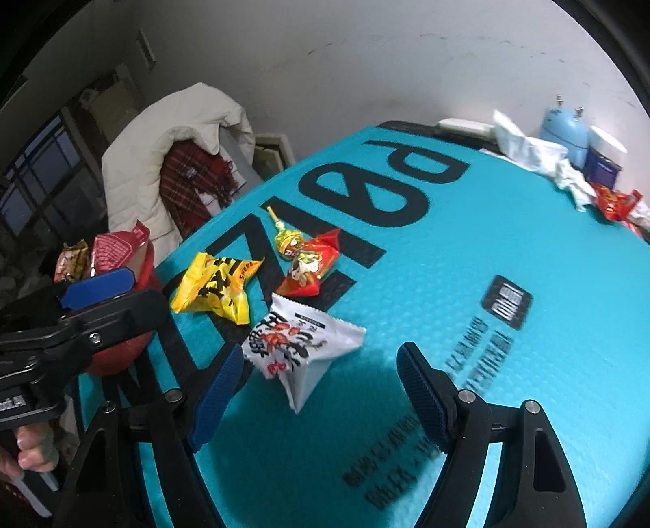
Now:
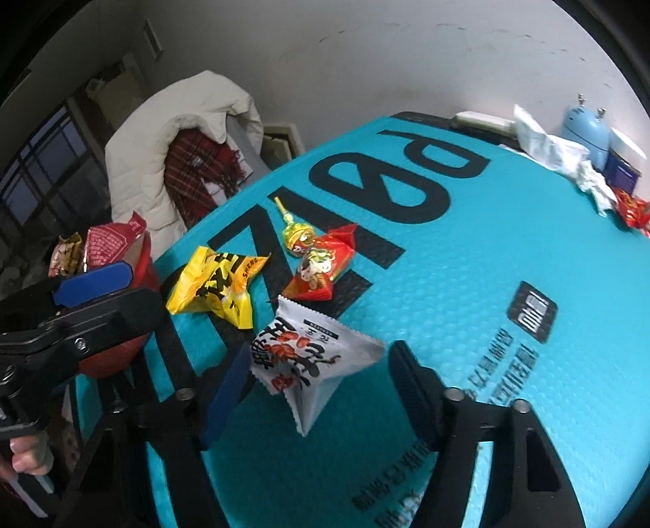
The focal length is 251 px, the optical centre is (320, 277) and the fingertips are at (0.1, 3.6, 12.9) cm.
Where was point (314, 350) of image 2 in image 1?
[304, 338]
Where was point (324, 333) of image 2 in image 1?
[313, 324]
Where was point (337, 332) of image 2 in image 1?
[324, 322]
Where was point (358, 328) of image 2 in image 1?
[342, 319]
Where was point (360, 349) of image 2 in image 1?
[344, 335]
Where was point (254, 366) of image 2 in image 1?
[251, 354]
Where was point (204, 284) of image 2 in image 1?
[206, 285]
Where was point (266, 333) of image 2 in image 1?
[262, 324]
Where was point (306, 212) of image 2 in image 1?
[296, 219]
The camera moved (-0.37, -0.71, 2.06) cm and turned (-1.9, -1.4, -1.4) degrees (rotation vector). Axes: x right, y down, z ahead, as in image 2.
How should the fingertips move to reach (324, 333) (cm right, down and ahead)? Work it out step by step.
Match in image 1: (313, 324)
Lens distortion: small
Without the rotation = (313, 324) rotated by (1.9, 1.4, 1.4) degrees = (318, 315)
Parallax in y = 315 − 333 = -18 px
Pixels from centre = 315 − 277 = 38 px
Depth = (focal length × move down − pixels from centre × move ahead) / parallax = (251 × (-0.71) − 38 × 2.06) / (-18) = (-178.21 − 78.28) / (-18) = -256.49 / (-18) = 14.2 cm
Right of the camera = (x − centre x) × depth / focal length = (324 − 320) × 14.2 / 251 = 0.2 cm
Down from the camera = (y − centre y) × depth / focal length = (333 − 277) × 14.2 / 251 = 3.2 cm
Offset = (right, down, depth) − fingertips = (0.2, 3.2, 14.2) − (0.1, 3.6, 12.9) = (0.1, -0.4, 1.3) cm
Between the fingers? maybe
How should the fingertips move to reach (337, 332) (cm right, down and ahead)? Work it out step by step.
Match in image 1: (324, 322)
Lens distortion: small
Without the rotation = (324, 322) rotated by (1.9, 1.4, 1.4) degrees = (329, 314)
Parallax in y = 314 − 332 = -18 px
Pixels from centre = 314 − 277 = 37 px
Depth = (focal length × move down − pixels from centre × move ahead) / parallax = (251 × (-0.71) − 37 × 2.06) / (-18) = (-178.21 − 76.22) / (-18) = -254.43 / (-18) = 14.1 cm
Right of the camera = (x − centre x) × depth / focal length = (337 − 320) × 14.1 / 251 = 1.0 cm
Down from the camera = (y − centre y) × depth / focal length = (332 − 277) × 14.1 / 251 = 3.1 cm
Offset = (right, down, depth) − fingertips = (1.0, 3.1, 14.1) − (0.1, 3.6, 12.9) = (0.9, -0.5, 1.2) cm
Between the fingers? maybe
